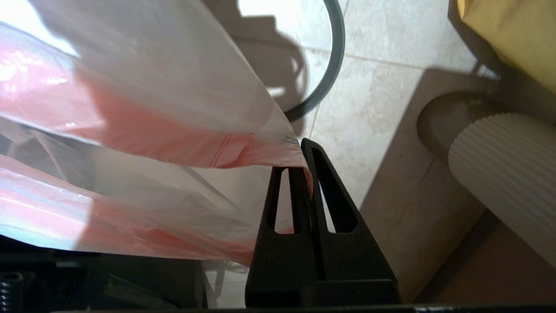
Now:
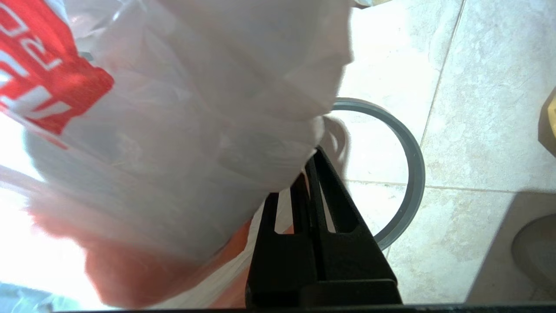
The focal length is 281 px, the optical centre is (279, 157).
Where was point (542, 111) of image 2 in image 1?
out of view
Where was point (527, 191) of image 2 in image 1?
[434, 68]
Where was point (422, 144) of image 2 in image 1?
[347, 10]
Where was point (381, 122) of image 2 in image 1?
out of view
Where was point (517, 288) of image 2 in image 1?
[419, 159]
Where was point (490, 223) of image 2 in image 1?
[402, 98]
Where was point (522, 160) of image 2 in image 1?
[432, 36]
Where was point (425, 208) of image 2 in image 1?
[347, 79]
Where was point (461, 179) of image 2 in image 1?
[380, 52]
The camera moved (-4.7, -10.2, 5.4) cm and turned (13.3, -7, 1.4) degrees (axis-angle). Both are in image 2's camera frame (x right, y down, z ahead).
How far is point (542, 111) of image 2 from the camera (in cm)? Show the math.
Same point in image 1: out of view, so can't triangulate
Estimated depth ≈ 36.9 cm
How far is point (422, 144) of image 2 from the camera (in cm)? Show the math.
Same point in image 1: (347, 10)
Lens distortion: small
Without the rotation = (347, 10) rotated by (-13.3, 7, -1.4) degrees = (374, 80)
Parallax in y = 80 - 144 = -64 px
Pixels from centre = 80 - 157 = -77 px
Depth = (focal length · move down - pixels from centre · move ahead) / parallax = (281 · (-10.2) - (-77) · 5.4) / (-64) = (-2866.2 - (-415.8)) / (-64) = -2450.4 / (-64) = 38.3 cm
